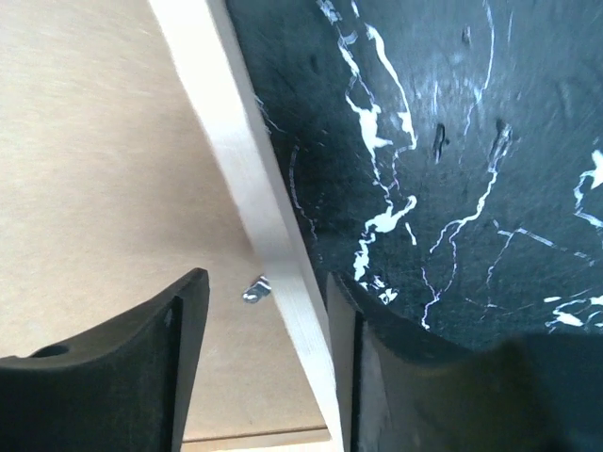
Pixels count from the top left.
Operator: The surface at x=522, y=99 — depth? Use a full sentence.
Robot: Measured from the camera, the surface at x=522, y=99 is 0.139 meters away.
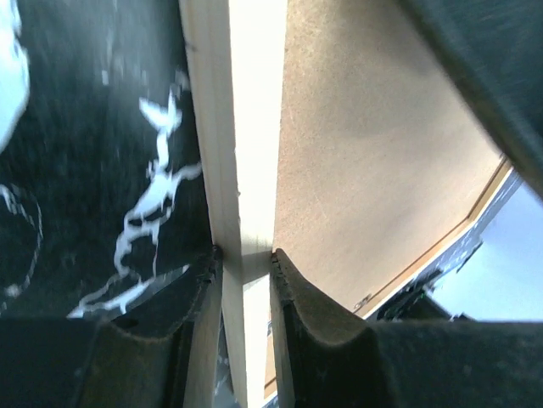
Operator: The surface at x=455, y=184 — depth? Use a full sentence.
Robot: Measured from the camera, the surface at x=455, y=184 is 0.321 meters away.
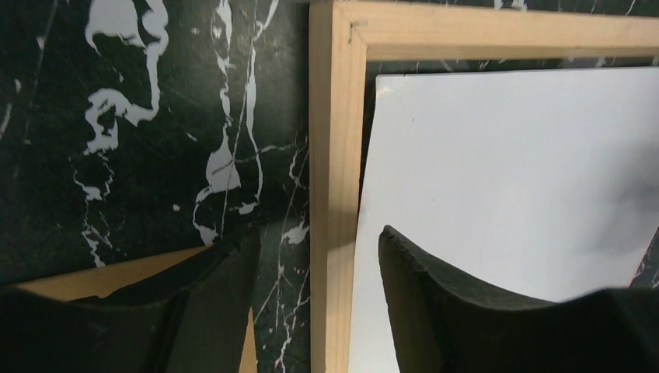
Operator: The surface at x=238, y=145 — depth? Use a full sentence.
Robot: Measured from the camera, the surface at x=238, y=145 is 0.135 meters away.
